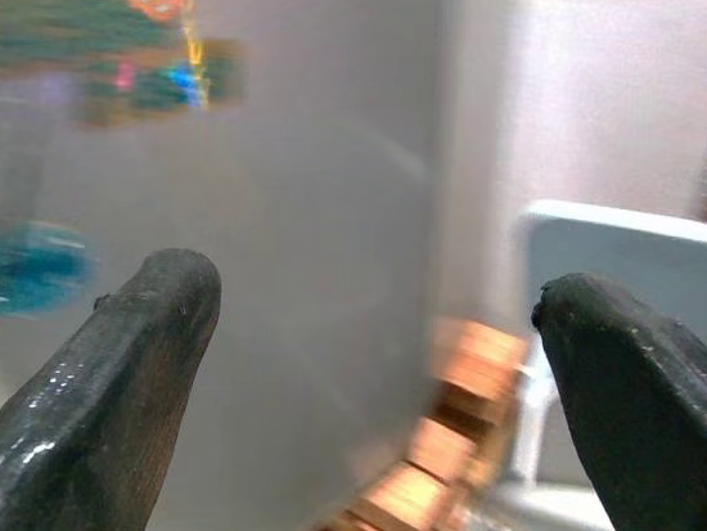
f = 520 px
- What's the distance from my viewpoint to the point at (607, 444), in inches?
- 3.2 inches.
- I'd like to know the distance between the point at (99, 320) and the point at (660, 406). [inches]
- 3.0 inches.
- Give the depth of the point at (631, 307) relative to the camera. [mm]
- 82 millimetres.
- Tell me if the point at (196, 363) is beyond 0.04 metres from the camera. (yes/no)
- Yes.
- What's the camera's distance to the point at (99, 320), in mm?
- 68 millimetres.
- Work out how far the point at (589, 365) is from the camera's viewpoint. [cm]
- 8.5 centimetres.
